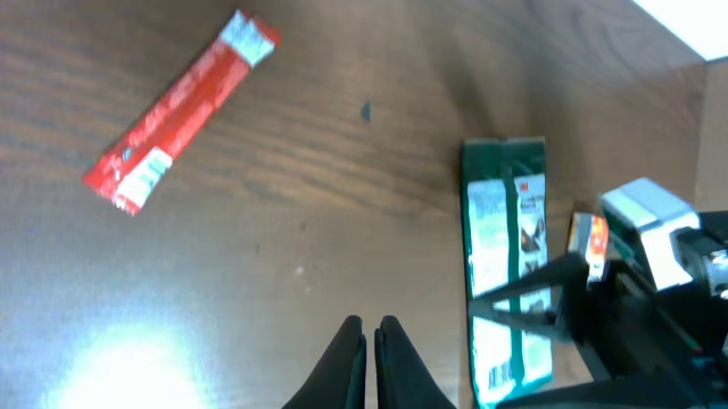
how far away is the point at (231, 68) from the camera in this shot 25.7 cm.
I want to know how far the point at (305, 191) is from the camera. 29.1 cm.
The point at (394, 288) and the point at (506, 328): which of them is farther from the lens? The point at (506, 328).
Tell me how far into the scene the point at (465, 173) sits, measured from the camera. 37.1 cm.
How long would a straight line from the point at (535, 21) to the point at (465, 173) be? 21.6 cm.
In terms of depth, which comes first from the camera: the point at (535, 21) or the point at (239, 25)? The point at (239, 25).
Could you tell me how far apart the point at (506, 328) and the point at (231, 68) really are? 37.0 cm.
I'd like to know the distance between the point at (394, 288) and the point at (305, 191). 12.5 cm.
